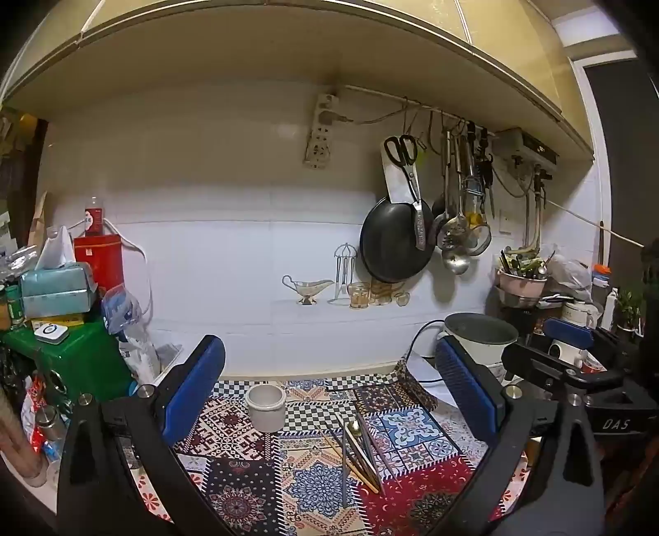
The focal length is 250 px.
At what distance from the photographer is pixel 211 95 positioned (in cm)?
48.4

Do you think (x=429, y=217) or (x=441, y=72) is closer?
(x=441, y=72)

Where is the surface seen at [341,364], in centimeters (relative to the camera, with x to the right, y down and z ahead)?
(3.6, 29.4, 72.0)

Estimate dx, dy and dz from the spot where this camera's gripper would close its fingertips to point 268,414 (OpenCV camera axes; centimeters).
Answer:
(-13.0, 28.5, 33.6)

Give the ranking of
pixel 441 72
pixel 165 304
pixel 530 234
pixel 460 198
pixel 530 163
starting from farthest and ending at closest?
pixel 530 234, pixel 530 163, pixel 460 198, pixel 165 304, pixel 441 72

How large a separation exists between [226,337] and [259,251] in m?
0.252

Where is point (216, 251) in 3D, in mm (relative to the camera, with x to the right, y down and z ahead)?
(-275, -35, 575)

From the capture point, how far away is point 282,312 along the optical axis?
646 mm

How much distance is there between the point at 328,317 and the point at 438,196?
1.547 feet

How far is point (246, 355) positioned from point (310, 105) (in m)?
0.689

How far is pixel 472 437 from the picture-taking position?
0.432 m

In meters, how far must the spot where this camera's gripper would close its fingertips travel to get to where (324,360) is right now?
0.623

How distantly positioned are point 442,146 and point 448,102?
0.460 feet

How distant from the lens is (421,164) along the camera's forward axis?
649 mm

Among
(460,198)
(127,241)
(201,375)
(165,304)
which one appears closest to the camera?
(201,375)

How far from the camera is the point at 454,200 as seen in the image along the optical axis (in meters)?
0.619

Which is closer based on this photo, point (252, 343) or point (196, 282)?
point (196, 282)

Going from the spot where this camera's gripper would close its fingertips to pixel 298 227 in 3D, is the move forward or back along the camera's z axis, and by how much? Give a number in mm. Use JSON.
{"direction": "forward", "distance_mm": 483}

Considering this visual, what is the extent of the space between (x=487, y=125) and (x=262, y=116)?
0.708m

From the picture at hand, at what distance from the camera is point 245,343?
0.638m

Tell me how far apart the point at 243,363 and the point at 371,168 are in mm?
638

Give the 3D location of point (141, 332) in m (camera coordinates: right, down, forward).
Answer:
(-0.444, 0.158, 0.460)

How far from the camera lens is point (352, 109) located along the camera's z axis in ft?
1.884

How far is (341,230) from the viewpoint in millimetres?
640

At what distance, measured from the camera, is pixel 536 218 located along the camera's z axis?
2.458ft

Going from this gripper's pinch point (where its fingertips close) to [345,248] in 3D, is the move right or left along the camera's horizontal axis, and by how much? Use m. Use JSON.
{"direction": "right", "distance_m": 0.043}
